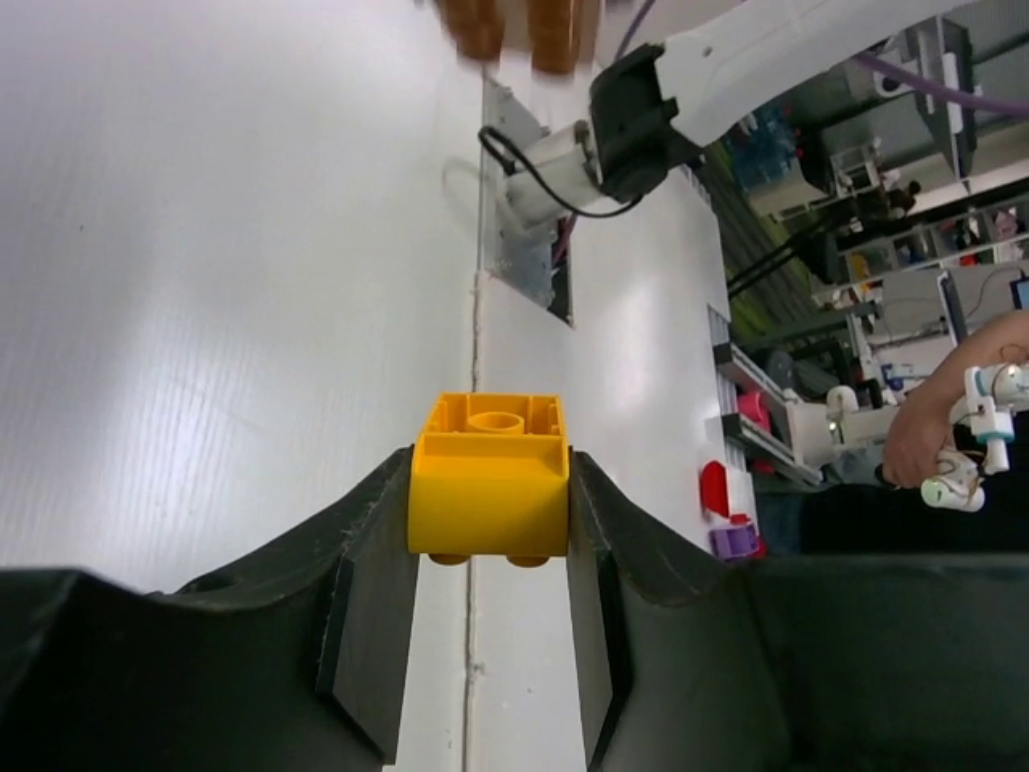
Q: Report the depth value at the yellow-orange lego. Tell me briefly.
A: Maybe 12.7 centimetres.
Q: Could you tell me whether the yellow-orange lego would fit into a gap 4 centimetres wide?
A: yes
